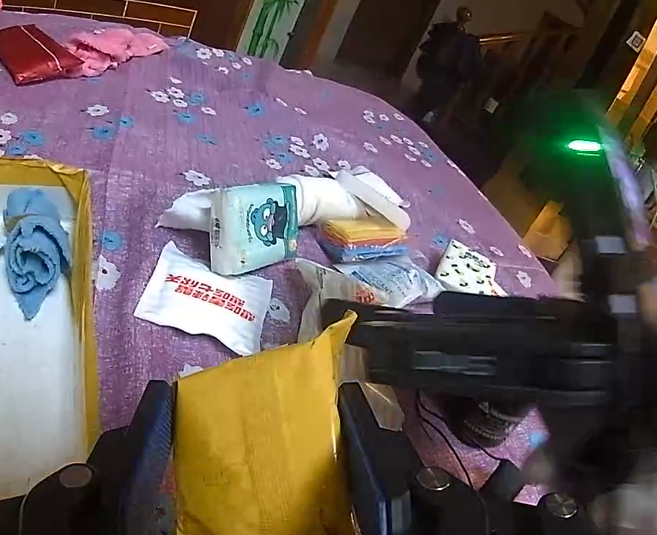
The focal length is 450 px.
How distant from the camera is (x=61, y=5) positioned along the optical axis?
85.8 cm

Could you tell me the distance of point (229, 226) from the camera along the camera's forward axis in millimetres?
267

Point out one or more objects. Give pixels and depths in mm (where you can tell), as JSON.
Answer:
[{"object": "yellow packet", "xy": [260, 471], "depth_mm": 97}, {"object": "rolled blue cloth", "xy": [36, 251], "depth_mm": 189}, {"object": "purple flowered tablecloth", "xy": [173, 117], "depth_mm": 437}, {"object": "white tray", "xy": [90, 283]}]

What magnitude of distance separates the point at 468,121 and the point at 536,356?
11.569 ft

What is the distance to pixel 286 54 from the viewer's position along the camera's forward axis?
54.82 inches

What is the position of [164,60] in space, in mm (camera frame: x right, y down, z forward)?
(-215, -289, 534)

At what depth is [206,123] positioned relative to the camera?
1.511ft

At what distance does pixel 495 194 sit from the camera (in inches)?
93.15

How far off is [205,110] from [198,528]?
1.560 feet

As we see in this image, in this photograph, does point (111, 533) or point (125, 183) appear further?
point (125, 183)

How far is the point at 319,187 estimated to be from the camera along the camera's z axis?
1.188 ft

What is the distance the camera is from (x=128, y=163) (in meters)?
0.333

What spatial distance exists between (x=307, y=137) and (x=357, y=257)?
24.3 cm

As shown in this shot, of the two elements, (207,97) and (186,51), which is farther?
(186,51)

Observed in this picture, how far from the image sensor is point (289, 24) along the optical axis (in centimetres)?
133.0

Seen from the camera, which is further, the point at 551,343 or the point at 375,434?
the point at 551,343

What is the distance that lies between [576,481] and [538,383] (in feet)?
0.176

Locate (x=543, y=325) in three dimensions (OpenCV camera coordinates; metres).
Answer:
(0.068, 0.018, 0.128)
